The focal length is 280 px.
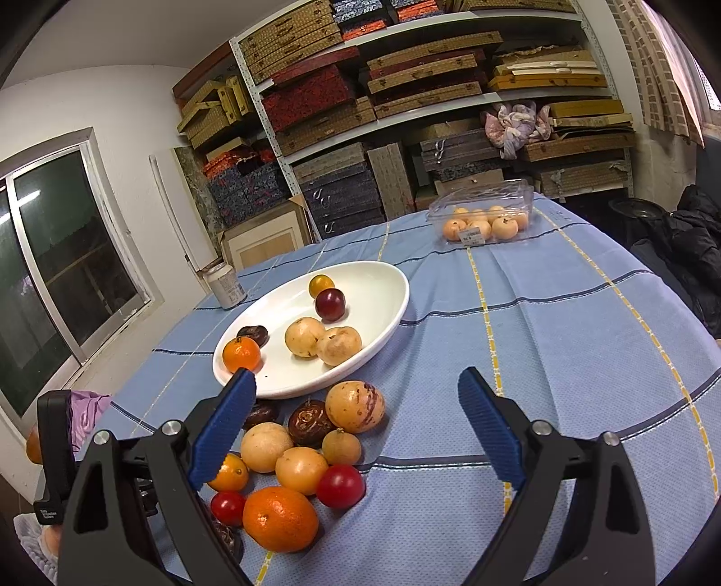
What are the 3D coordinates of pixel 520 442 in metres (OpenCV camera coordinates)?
(0.047, 0.042, 0.061)

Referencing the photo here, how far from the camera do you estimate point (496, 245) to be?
1.254 ft

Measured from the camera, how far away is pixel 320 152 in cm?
133.6

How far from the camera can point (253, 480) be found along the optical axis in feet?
0.610

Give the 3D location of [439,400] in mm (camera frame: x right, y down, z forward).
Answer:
(66, 82, 202)

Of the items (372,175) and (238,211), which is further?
(238,211)

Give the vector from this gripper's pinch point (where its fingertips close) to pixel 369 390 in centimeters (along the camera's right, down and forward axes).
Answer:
(0.9, 3.1, 6.3)

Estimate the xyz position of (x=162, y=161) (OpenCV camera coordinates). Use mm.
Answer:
(-1193, -833, 1247)

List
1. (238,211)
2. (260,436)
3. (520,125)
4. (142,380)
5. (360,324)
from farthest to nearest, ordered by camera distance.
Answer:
(238,211) > (520,125) > (142,380) > (360,324) > (260,436)

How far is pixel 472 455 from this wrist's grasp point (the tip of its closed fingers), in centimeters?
10.5

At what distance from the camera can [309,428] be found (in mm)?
200

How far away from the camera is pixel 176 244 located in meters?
1.383

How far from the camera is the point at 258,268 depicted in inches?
29.34

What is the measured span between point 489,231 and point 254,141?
1.871m

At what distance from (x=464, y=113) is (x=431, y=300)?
4.349 ft

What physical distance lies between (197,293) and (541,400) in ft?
5.698

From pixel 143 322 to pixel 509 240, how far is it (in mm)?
1595

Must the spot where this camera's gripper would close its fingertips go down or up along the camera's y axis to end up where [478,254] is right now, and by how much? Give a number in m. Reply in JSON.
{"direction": "up", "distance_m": 0.099}

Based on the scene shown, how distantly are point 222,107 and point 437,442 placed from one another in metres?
1.926

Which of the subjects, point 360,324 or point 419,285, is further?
point 419,285

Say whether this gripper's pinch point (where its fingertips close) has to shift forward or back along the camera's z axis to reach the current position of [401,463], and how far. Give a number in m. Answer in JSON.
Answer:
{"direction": "forward", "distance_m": 0.037}

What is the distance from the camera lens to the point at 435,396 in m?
0.207

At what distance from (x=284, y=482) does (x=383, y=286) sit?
10.28 inches

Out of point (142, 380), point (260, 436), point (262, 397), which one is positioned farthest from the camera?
point (142, 380)

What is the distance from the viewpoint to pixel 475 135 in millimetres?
1077

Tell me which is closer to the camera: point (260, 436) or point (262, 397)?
point (260, 436)

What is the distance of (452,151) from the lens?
3.764 ft
